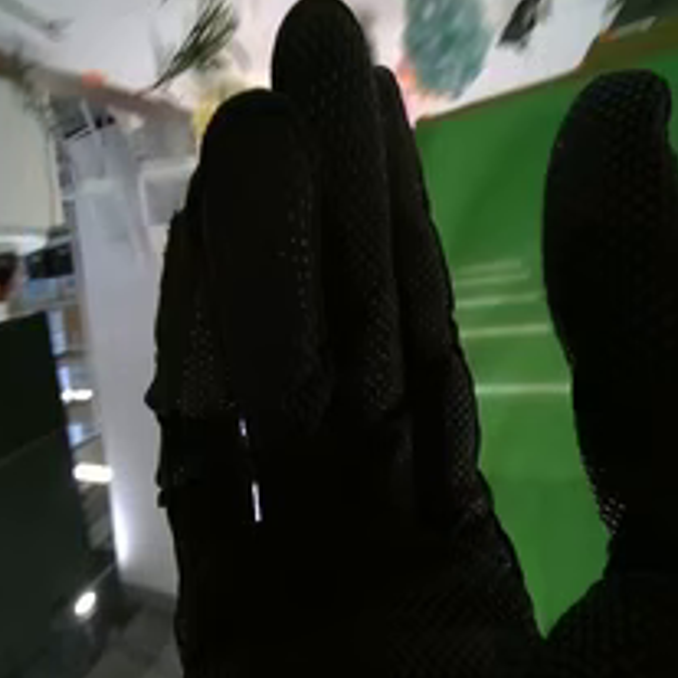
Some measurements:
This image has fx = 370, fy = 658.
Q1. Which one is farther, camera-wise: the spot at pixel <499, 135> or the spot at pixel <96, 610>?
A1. the spot at pixel <96, 610>

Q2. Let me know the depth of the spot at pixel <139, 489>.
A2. 3.15 m

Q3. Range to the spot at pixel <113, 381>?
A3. 3.10 m

